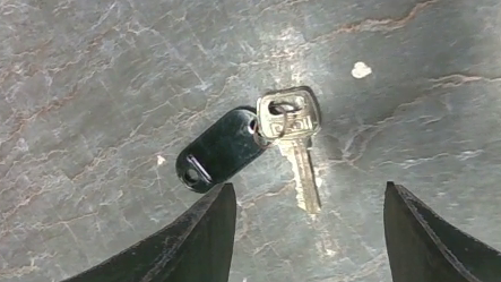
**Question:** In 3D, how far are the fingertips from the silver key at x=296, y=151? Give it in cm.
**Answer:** 4.8 cm

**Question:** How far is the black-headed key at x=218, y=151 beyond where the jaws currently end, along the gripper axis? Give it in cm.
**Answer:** 4.6 cm

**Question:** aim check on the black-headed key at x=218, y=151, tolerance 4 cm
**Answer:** no

